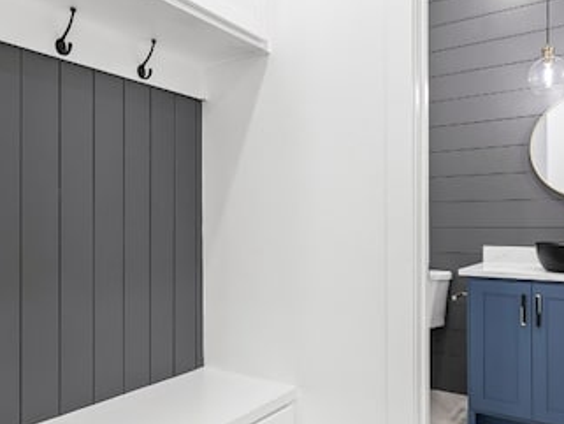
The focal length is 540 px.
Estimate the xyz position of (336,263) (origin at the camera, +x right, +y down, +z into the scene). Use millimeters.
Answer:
(188, 174, 1822)

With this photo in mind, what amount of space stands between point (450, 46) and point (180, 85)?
6.56 feet

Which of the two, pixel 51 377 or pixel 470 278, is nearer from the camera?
pixel 51 377

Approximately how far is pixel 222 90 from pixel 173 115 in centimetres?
21

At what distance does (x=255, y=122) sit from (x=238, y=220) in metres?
0.38

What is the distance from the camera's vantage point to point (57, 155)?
5.64 ft

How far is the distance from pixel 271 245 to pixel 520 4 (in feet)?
7.32

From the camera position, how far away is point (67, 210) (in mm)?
1745

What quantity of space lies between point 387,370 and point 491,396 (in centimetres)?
128

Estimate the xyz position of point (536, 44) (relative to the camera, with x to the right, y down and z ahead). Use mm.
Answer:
(1450, -946, 3024)

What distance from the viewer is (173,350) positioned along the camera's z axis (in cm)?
207

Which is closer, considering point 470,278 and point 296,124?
point 296,124

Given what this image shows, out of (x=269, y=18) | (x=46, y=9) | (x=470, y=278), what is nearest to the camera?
(x=46, y=9)

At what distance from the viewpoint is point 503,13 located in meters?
3.15

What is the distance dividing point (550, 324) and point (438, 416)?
34.2 inches

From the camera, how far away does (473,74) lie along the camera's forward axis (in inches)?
128

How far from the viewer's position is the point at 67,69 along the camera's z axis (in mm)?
1749

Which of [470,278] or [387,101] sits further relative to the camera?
[470,278]

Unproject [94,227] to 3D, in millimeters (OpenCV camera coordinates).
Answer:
(-623, 54, 1824)

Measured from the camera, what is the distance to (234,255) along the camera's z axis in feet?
6.85

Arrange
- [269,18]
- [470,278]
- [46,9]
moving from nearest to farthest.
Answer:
[46,9] < [269,18] < [470,278]

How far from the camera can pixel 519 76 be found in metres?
3.09

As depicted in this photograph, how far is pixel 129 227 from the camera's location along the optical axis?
6.32 ft
